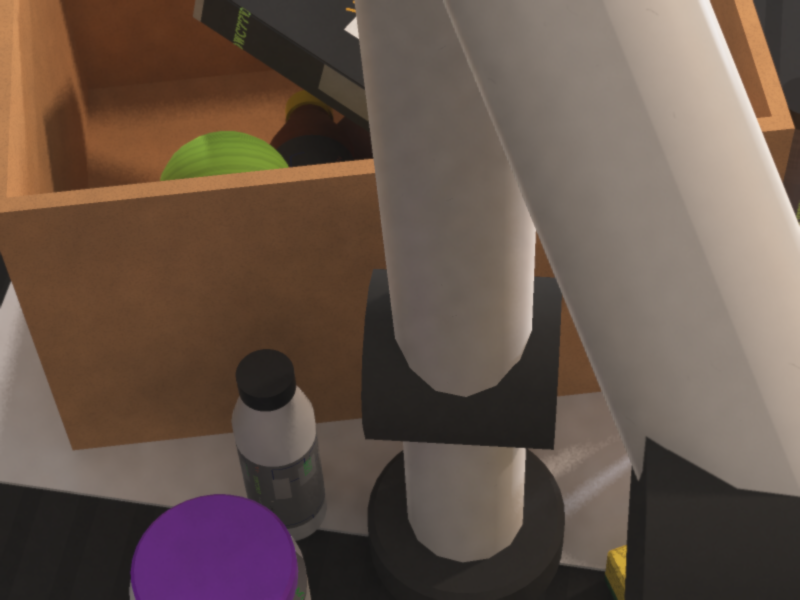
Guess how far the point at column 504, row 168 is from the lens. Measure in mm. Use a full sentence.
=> Seen from the camera, the point at column 504, row 168 lies at a depth of 619 millimetres.
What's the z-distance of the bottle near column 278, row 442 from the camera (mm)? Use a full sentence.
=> The bottle near column 278, row 442 lies at roughly 890 millimetres from the camera.
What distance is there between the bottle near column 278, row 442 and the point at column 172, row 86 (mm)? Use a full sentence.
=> Measured in 3D, the distance from the bottle near column 278, row 442 to the point at column 172, row 86 is 378 millimetres.
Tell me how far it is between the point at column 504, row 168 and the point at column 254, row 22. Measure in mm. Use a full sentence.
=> The point at column 504, row 168 and the point at column 254, row 22 are 350 millimetres apart.
